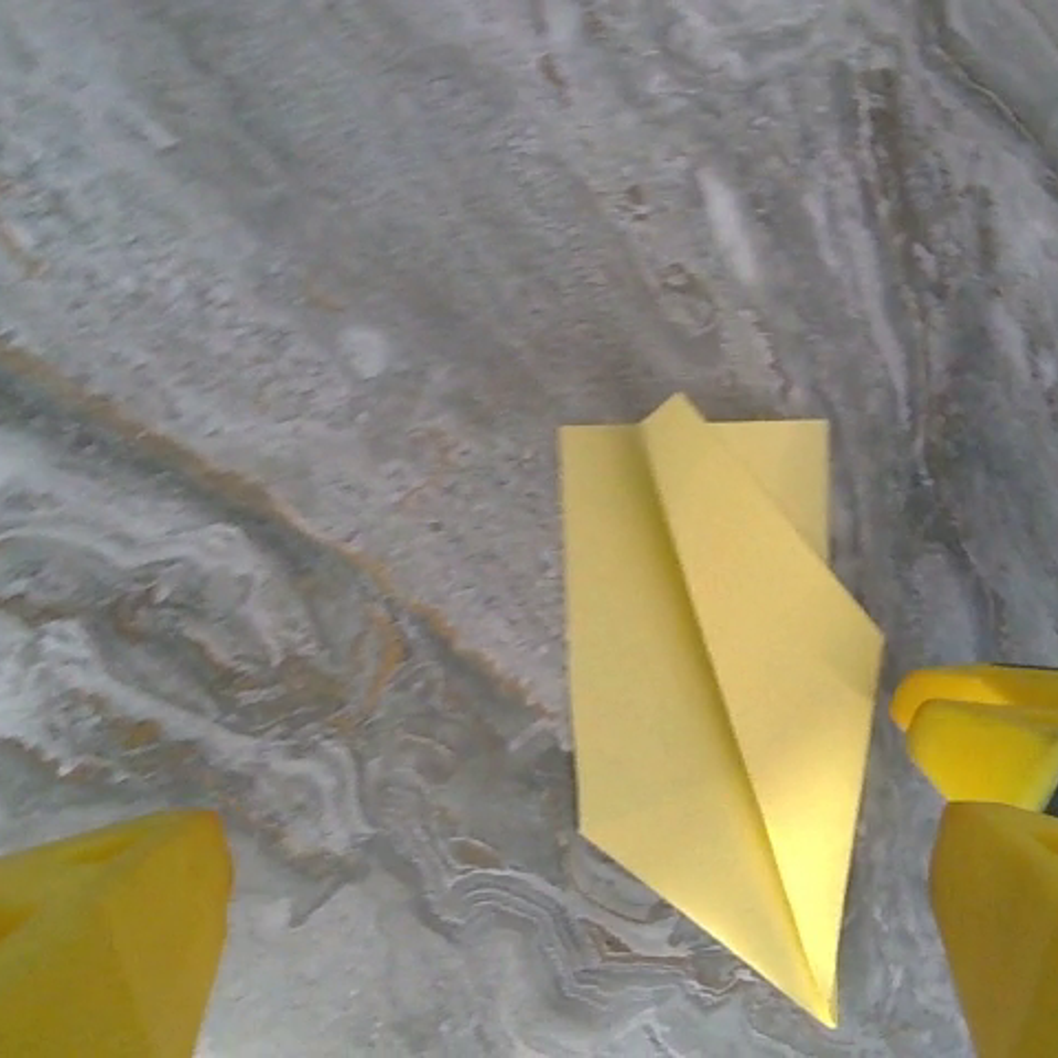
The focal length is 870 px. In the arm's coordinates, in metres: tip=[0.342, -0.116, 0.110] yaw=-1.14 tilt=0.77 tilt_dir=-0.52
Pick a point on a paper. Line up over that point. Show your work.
Paper: pixel (721, 651)
Going straight down, the gripper lands at: (274, 701)
Error right in the image ~ 0.112 m
Error up in the image ~ 0.000 m
Image right, in the arm's axes = (cos(yaw), sin(yaw)) = (cos(-1.14), sin(-1.14)) = (0.418, -0.909)
Image up, in the arm's axes = (-sin(yaw), cos(yaw)) = (0.909, 0.418)
Move = error right * image right + error up * image up = 0.112 * (0.418, -0.909) + 0.000 * (0.909, 0.418) = (0.047, -0.102) m
New position = tip + move = (0.342, -0.116) + (0.047, -0.102) = (0.389, -0.218) m
Distance to move = sqrt(0.047**2 + (-0.102)**2) = 0.112 m
Lined up before the move (within 0.02 m)? 0.112 >= 0.02, so no
